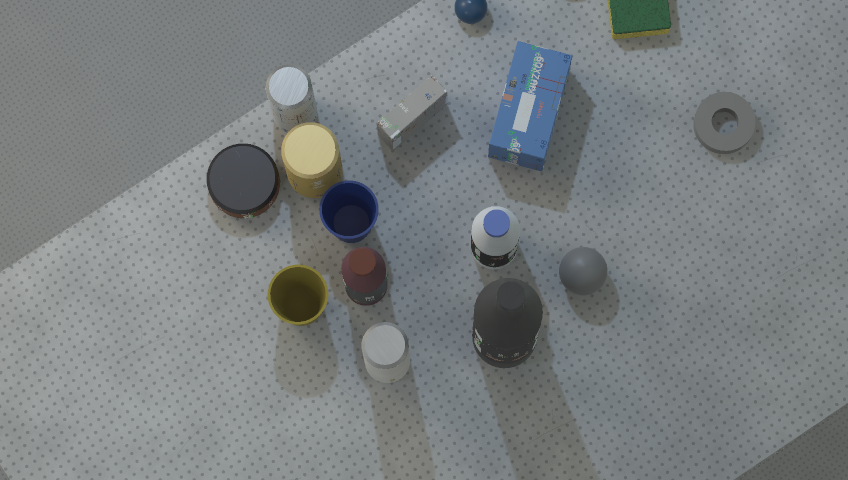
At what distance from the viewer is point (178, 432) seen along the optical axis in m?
3.049

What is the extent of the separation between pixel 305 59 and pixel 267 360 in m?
1.071

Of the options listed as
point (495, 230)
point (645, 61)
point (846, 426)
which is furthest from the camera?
point (846, 426)

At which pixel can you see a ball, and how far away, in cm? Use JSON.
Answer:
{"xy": [583, 271], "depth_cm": 302.3}

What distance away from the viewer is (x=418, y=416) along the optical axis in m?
3.051

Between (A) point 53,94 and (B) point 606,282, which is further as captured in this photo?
(A) point 53,94

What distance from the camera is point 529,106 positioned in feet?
9.980

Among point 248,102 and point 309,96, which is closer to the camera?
point 309,96

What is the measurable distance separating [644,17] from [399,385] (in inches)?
20.65

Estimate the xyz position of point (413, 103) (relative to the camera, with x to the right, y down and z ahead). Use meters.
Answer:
(-0.012, -0.159, 3.049)

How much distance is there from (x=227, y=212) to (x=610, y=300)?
0.462m

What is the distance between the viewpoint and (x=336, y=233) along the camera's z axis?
3.004 metres

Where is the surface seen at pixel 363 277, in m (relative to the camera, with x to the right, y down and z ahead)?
(-0.068, 0.042, 2.942)

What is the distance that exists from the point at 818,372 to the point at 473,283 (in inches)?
16.40

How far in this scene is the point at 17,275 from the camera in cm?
308.4

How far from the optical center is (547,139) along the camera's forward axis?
3.035 metres

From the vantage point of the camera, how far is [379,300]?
120.91 inches

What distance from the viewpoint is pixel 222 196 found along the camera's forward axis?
10.052 feet
